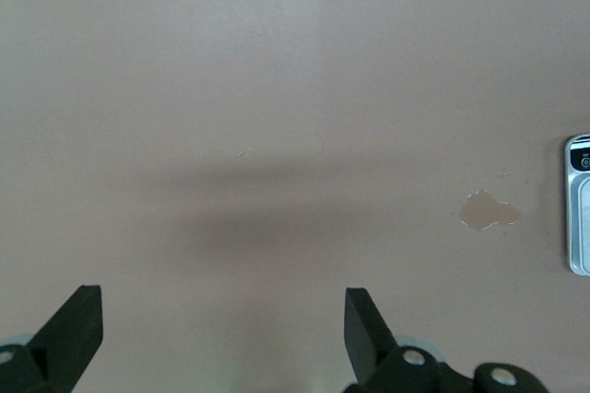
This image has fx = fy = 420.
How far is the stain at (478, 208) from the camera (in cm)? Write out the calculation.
Physical size ≈ 6.8 cm
Edge pixels: (464, 201), (504, 223)
Apparent size = √((504 - 464)² + (223 - 201)²) = 46 px
Depth = focal length · physical size / apparent size = 420 · 6.8 / 46 = 62.1 cm
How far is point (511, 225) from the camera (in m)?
0.596
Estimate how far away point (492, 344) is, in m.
0.627
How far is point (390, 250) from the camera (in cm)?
61.1
